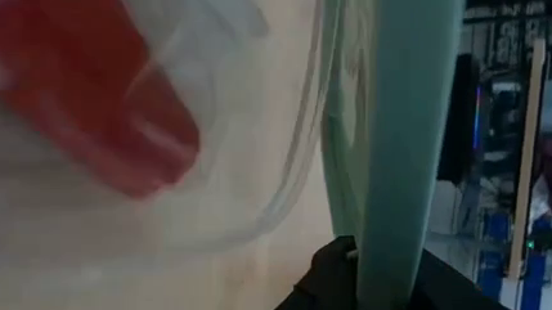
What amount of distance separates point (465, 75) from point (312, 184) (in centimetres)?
178.9

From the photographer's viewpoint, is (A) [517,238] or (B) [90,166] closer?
(B) [90,166]

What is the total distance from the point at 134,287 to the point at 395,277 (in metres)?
0.145

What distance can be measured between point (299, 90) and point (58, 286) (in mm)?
175

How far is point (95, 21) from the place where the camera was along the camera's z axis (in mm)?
162

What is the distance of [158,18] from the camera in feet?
0.603

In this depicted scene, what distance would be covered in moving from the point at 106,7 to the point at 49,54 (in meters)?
0.029

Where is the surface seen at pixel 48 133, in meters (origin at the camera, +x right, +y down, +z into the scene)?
(-0.076, -0.007, 0.151)

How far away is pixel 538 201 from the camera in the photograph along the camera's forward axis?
7.232 feet

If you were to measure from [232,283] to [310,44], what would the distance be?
0.161m

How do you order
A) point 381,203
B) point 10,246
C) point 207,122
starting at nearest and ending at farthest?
point 381,203, point 10,246, point 207,122

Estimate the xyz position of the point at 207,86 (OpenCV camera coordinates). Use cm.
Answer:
(-3.2, -3.3, 21.0)

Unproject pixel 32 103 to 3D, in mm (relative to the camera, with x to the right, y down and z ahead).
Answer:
(-78, -16, 147)

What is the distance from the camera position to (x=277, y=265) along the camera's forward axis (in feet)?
0.891

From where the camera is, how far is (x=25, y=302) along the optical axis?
148mm

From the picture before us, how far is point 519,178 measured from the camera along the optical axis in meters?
1.922

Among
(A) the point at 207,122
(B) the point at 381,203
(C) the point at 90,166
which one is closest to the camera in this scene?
(B) the point at 381,203

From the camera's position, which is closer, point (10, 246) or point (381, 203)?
point (381, 203)

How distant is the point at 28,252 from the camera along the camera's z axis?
14.8 cm

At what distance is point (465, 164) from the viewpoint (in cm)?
184.1

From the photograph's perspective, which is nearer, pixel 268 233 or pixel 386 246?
pixel 386 246

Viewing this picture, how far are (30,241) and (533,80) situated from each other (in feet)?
7.493

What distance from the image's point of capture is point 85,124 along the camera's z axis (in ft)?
0.531
